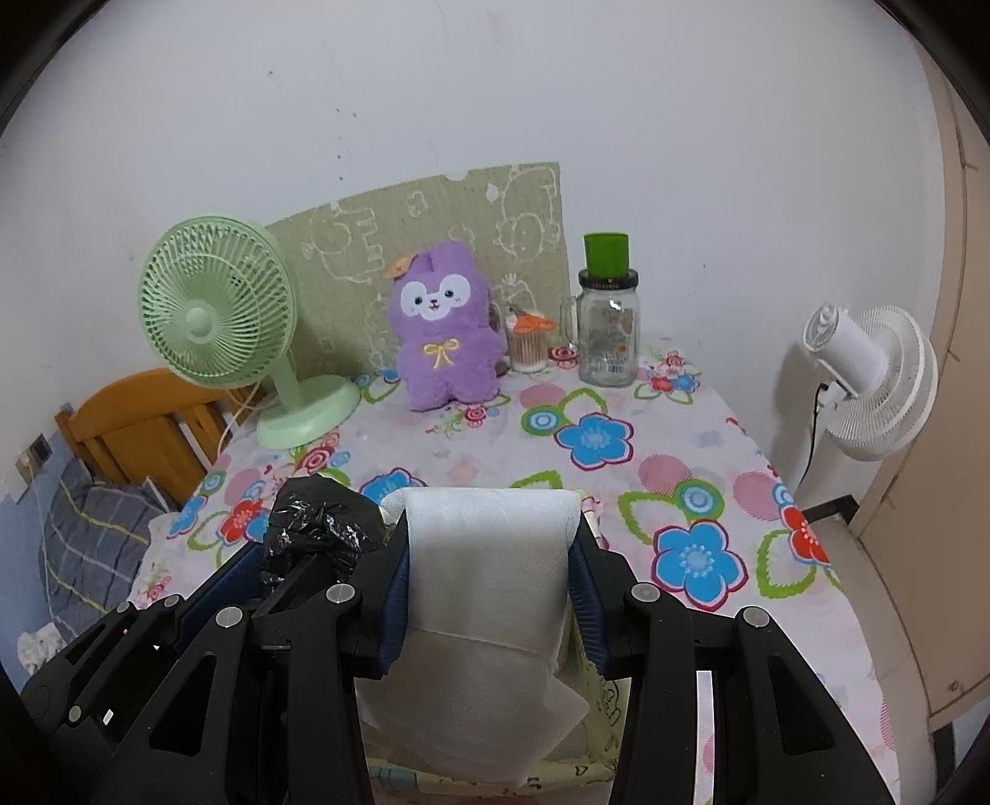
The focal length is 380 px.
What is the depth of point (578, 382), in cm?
47.9
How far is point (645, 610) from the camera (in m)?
0.070
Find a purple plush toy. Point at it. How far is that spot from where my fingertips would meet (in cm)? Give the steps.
Where the fingertips would meet: pixel (495, 529), depth ≈ 12.9 cm
Purple plush toy: pixel (438, 308), depth ≈ 44.3 cm
Ahead = object depth - fingertip depth = 44.3 - 12.9 = 31.4 cm
Right of the fingertips ≈ -6.6 cm
Down from the fingertips ≈ -17.6 cm
Straight-line distance = √(ahead² + right² + down²) = √(31.4² + (-6.6)² + (-17.6)²) = 36.6 cm
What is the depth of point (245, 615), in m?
0.064
